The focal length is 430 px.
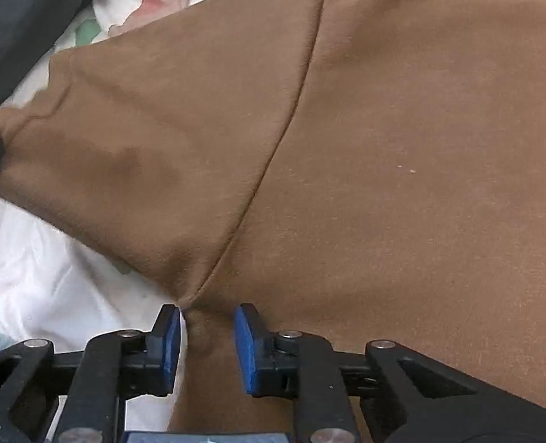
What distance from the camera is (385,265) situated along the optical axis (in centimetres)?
15.3

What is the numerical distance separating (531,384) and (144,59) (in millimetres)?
261

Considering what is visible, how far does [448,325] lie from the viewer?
5.41 inches

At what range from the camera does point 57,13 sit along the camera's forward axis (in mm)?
327

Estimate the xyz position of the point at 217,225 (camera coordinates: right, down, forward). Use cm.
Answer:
(-2.3, 0.2, 17.4)

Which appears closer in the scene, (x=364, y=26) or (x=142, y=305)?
(x=142, y=305)

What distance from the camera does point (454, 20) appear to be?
20.1cm

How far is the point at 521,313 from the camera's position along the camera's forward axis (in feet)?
0.43

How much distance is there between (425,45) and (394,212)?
98mm

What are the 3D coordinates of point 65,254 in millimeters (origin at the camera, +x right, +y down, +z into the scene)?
(-105, 17, 199)

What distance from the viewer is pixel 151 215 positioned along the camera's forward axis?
7.11 inches

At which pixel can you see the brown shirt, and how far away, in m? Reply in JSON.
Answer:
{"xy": [417, 122], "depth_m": 0.179}

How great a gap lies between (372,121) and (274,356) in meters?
0.12

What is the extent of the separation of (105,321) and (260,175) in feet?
0.31

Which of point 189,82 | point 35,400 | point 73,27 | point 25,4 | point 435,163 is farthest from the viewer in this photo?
point 73,27

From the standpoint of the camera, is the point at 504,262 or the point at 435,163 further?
the point at 435,163

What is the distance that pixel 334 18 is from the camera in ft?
0.69

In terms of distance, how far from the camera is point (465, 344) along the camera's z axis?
0.435 ft
